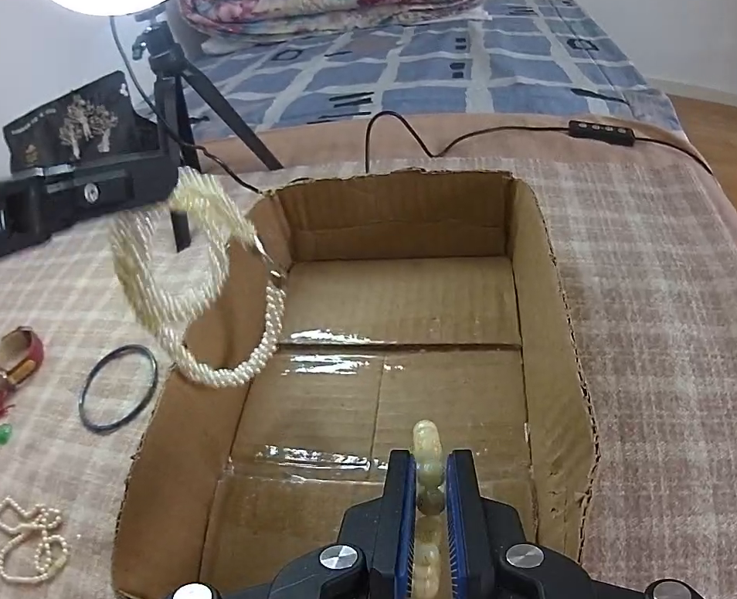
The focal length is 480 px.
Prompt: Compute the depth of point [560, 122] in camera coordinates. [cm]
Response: Close to 45.5 centimeters.

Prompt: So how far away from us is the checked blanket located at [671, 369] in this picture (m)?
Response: It's 0.221 meters away.

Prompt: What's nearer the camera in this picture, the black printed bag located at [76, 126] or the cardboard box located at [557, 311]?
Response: It looks like the cardboard box is nearer.

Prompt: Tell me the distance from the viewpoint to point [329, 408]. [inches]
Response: Depth: 9.7 inches.

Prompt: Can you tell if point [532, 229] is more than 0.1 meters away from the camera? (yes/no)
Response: Yes

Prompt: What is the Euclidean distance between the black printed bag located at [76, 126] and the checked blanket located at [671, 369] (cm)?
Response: roughly 59.9 centimeters

